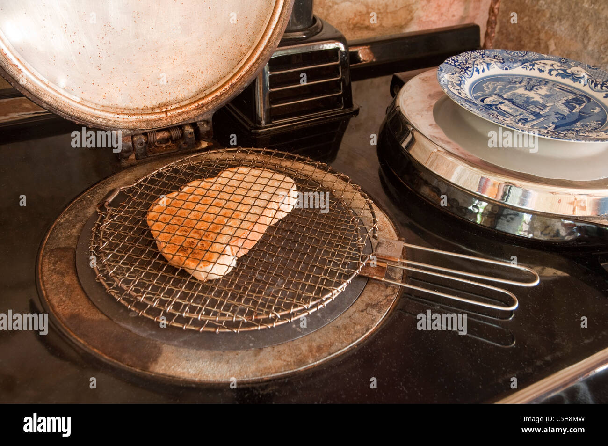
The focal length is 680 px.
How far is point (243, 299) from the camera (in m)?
0.598
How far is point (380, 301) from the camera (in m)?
0.631
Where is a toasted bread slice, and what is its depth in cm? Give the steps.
Location: (219, 218)
Edge pixels: (158, 249), (293, 182)
Apparent span = √((293 - 158)² + (249 - 182)²) = 151 px
True span ≈ 15.0 cm
Depth = focal length × true span / apparent span = 680 × 15.0 / 151 = 67.5 cm
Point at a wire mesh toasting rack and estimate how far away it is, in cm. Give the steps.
Location: (275, 258)
Edge pixels: (90, 249), (537, 276)
Apparent span = √((537 - 90)² + (276 - 249)²) = 448 px
True span ≈ 42.9 cm
Depth = focal length × true span / apparent span = 680 × 42.9 / 448 = 65.1 cm
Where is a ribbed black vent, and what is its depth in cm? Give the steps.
Location: (306, 91)
Edge pixels: (269, 101), (340, 66)
Apparent span = √((340 - 269)² + (101 - 66)²) = 79 px
True span ≈ 9.7 cm
Depth = focal length × true span / apparent span = 680 × 9.7 / 79 = 83.5 cm
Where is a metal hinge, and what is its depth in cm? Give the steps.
Location: (164, 140)
Edge pixels: (119, 152), (212, 130)
Apparent span = √((212 - 119)² + (152 - 130)²) = 96 px
True span ≈ 10.7 cm
Depth = focal length × true span / apparent span = 680 × 10.7 / 96 = 75.8 cm
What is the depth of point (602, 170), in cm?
71.0
